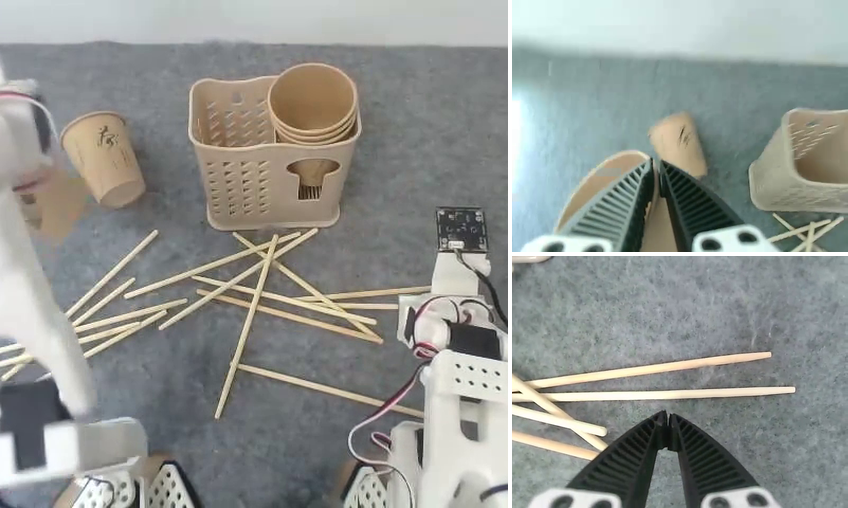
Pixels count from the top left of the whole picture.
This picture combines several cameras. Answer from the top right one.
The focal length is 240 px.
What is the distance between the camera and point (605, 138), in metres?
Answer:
Approximately 0.402 m
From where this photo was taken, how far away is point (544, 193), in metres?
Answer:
Approximately 0.375 m
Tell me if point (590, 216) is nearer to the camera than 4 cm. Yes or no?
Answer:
No
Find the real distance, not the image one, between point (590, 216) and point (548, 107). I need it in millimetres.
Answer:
Approximately 419 mm
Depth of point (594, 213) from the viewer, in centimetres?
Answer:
Approximately 8.9 cm
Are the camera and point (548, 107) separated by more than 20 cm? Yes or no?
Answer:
Yes
